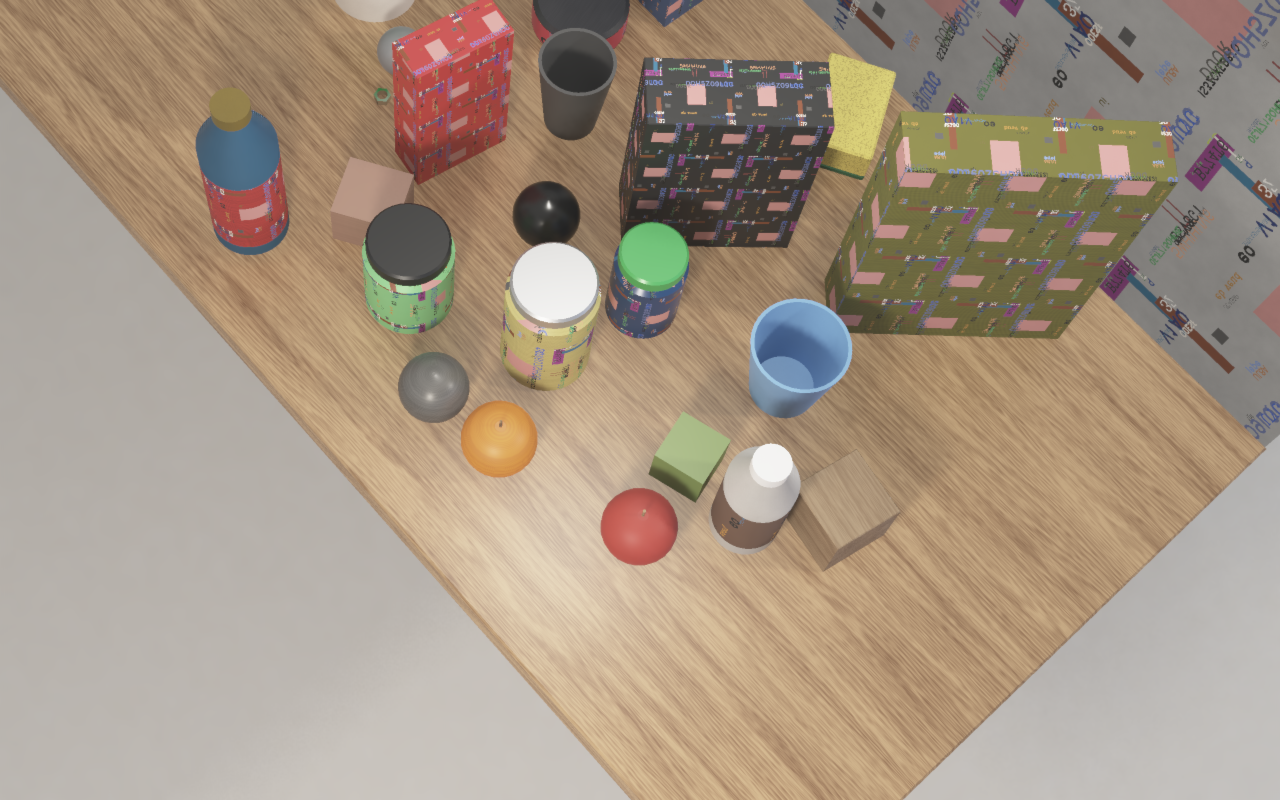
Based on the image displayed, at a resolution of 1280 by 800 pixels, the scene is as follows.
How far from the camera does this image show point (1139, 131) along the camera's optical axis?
135.1cm

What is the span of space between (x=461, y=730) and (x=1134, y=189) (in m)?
1.051

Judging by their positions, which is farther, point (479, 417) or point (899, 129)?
point (479, 417)

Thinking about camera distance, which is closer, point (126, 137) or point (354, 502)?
point (126, 137)

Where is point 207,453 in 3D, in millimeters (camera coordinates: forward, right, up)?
(2165, -500, -62)

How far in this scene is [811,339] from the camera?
1525 millimetres

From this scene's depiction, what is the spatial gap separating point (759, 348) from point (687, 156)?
6.90 inches

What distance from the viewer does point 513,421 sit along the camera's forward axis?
4.776 feet

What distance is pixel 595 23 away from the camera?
5.327ft

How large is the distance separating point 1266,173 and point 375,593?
1.055 metres

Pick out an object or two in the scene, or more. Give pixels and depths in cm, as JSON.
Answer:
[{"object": "bottle", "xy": [754, 499], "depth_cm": 139.7}]

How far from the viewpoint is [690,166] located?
1461 mm

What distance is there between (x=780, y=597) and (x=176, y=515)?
91.3 cm

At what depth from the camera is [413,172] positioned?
1.577 m

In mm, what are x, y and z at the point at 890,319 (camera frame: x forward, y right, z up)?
(1551, 208, 67)

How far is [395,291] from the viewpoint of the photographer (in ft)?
4.774

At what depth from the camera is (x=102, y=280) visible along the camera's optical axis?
2.232 metres

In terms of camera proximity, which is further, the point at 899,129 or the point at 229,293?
the point at 229,293
